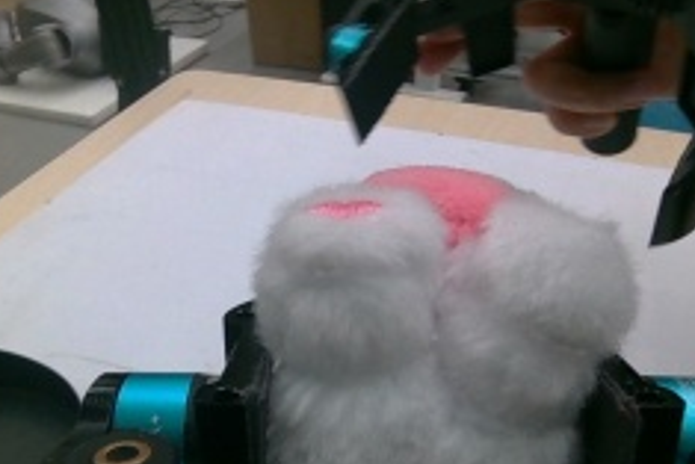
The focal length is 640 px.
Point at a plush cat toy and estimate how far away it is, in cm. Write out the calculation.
Pixel: (448, 294)
Edges: (260, 323), (575, 425)
Size in the image = sqrt((575 - 260)^2 + (425 - 323)^2) = 331 px
Physical size ≈ 4.2 cm
Distance = focal length * physical size / size in the image = 640 * 4.2 / 331 = 8.1 cm
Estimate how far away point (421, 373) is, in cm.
7.8
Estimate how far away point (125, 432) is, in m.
0.074
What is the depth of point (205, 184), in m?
0.495
